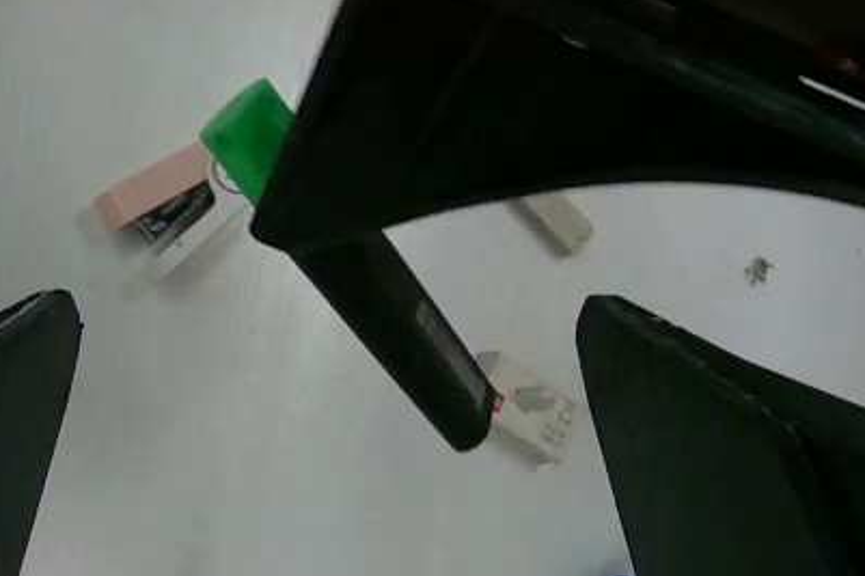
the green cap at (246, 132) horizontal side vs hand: Left.
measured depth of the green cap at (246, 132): 0.19m.
